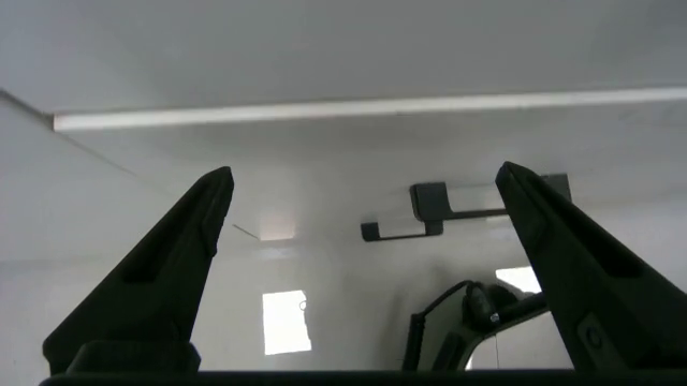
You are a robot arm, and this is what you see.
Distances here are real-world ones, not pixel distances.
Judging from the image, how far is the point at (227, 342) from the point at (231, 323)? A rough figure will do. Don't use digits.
four centimetres
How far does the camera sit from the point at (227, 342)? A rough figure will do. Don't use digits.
sixty-five centimetres
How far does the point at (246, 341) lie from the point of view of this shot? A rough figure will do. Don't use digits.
sixty-four centimetres
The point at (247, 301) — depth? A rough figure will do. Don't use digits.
sixty-five centimetres
